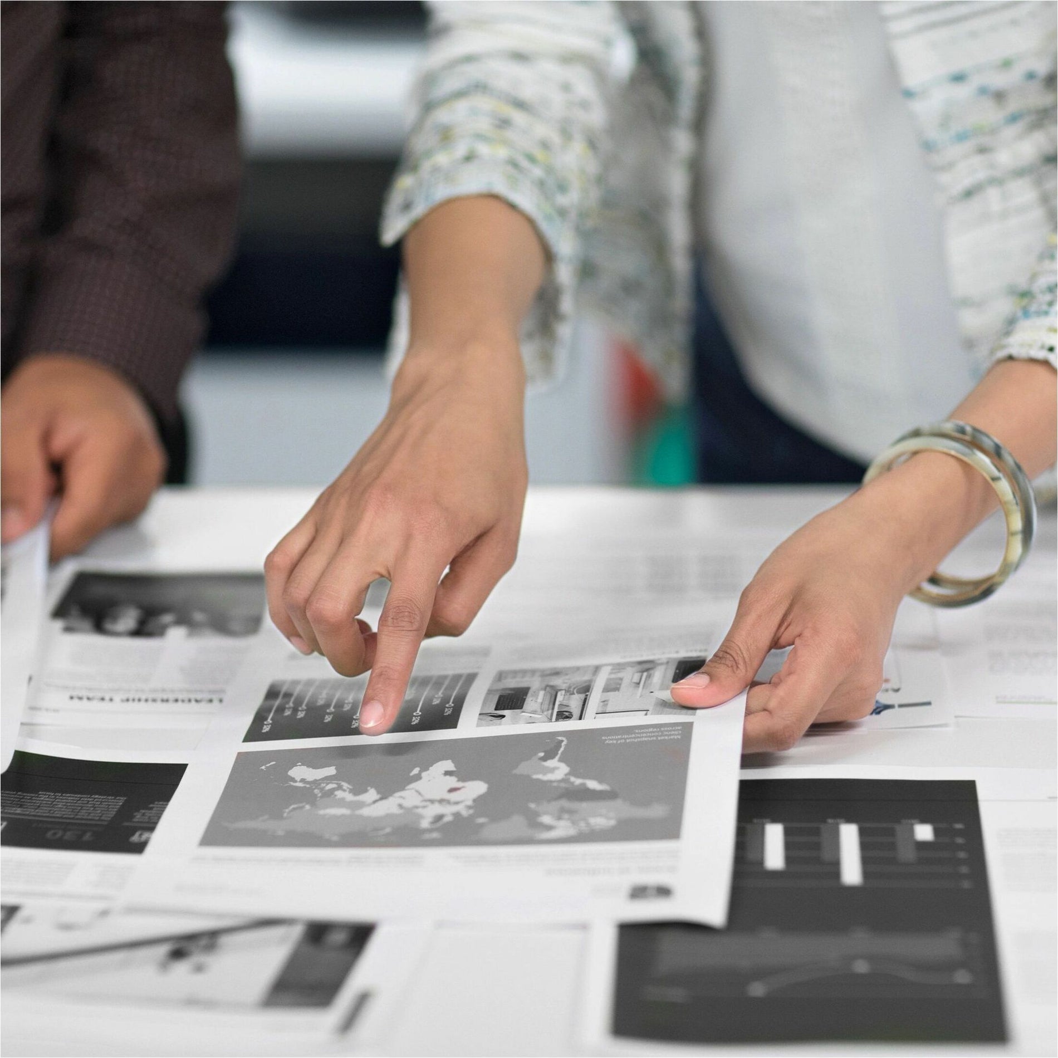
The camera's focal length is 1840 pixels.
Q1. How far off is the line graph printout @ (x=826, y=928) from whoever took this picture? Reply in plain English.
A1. The line graph printout @ (x=826, y=928) lies at roughly 24.1 inches from the camera.

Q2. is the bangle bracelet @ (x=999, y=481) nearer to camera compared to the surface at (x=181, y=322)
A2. Yes.

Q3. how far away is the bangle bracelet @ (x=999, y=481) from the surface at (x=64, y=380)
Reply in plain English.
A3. The surface at (x=64, y=380) and the bangle bracelet @ (x=999, y=481) are 18.4 inches apart.

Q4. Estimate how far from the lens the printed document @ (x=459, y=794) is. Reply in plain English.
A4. The printed document @ (x=459, y=794) has a depth from the camera of 26.7 inches.

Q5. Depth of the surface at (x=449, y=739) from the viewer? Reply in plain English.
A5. The surface at (x=449, y=739) appears at a camera distance of 28.0 inches.

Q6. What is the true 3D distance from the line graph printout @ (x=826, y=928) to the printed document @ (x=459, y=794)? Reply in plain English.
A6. The distance from the line graph printout @ (x=826, y=928) to the printed document @ (x=459, y=794) is 5.7 inches.

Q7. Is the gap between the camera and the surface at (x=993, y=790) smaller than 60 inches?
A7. Yes.

